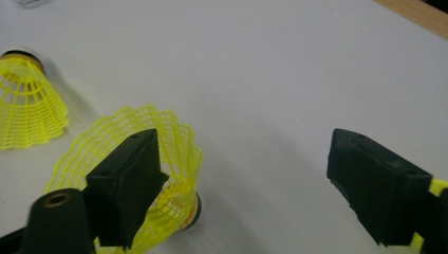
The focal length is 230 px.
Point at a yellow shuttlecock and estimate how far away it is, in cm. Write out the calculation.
Location: (33, 108)
Endpoints: (33, 55), (33, 144)
Size in pixels = 144 - 55 = 89 px
Physical size: about 6.9 cm
Depth = focal length * physical size / size in pixels = 230 * 6.9 / 89 = 17.8 cm
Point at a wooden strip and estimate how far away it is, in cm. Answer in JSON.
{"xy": [424, 11], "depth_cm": 30.4}
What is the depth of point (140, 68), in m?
0.21
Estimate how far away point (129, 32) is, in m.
0.23
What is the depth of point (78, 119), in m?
0.18
